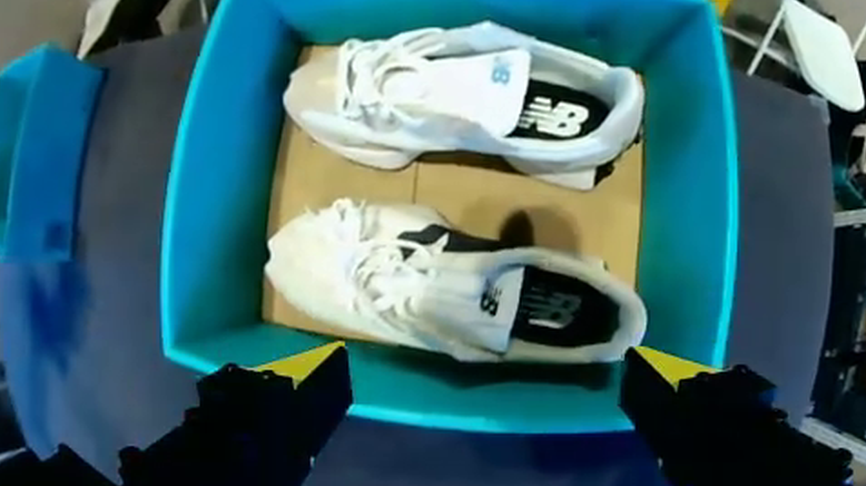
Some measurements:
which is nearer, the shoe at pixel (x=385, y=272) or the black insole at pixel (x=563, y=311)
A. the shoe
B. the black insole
A. the shoe
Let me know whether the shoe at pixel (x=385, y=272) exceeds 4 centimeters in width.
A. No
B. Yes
B. Yes
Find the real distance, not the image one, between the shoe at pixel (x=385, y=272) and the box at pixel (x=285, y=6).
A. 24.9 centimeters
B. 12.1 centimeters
A. 24.9 centimeters
